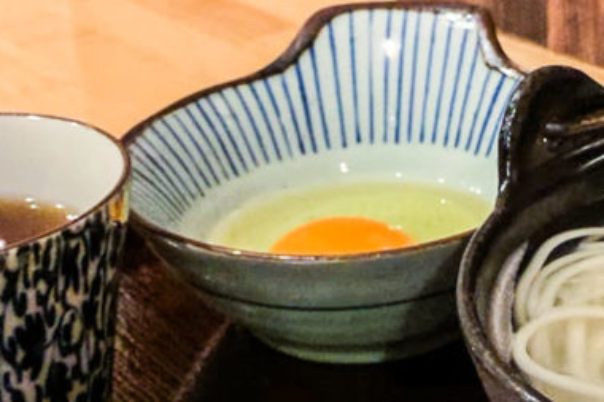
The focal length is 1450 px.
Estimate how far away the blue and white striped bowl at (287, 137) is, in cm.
44.5
